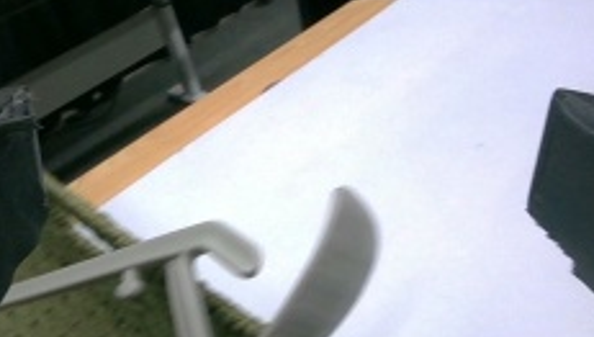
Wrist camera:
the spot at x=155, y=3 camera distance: 1865 mm
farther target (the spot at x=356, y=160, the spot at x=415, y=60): the spot at x=415, y=60
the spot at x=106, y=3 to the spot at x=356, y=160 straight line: 1867 mm
